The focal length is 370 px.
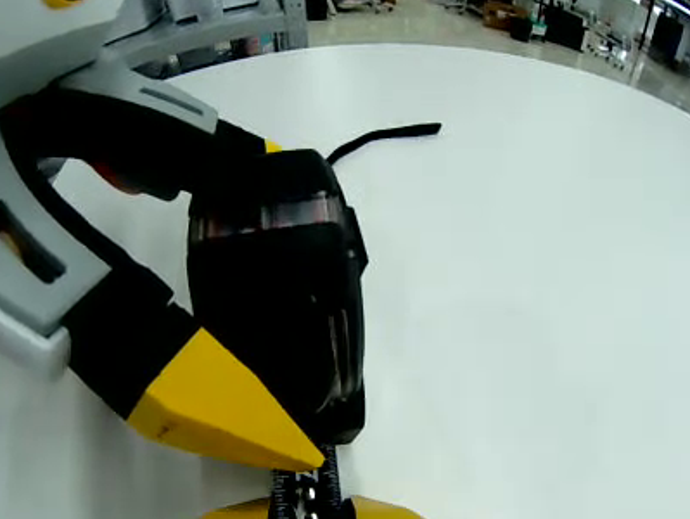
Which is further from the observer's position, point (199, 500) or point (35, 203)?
point (199, 500)

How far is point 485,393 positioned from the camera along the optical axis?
13.8 centimetres

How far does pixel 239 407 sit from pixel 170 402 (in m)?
0.016

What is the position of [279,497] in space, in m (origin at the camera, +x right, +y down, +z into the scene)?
(-0.020, 0.074, 0.096)

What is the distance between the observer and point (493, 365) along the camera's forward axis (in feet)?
0.480

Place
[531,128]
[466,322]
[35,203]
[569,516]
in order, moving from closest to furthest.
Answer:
[35,203] → [569,516] → [466,322] → [531,128]

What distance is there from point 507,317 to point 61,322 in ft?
0.564

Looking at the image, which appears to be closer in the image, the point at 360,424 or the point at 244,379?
the point at 244,379

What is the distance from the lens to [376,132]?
252 mm

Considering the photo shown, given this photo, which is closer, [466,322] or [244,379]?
[244,379]

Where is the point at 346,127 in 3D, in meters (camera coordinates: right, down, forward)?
(0.003, -0.102, 0.269)

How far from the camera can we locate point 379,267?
18.0cm

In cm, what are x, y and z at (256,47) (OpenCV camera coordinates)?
(-41.7, -111.9, 163.0)

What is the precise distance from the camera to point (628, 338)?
0.155 m

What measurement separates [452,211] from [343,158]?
8.1cm

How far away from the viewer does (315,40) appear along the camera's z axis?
8.612 feet

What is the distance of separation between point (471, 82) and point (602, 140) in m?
0.151

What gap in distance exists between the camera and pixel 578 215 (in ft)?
0.705

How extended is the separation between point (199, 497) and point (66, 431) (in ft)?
0.258

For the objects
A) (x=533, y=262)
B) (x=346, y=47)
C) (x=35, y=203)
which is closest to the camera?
(x=35, y=203)

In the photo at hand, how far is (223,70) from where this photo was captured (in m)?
0.381

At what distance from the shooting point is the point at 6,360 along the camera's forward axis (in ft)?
0.471

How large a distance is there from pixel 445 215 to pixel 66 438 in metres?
0.232
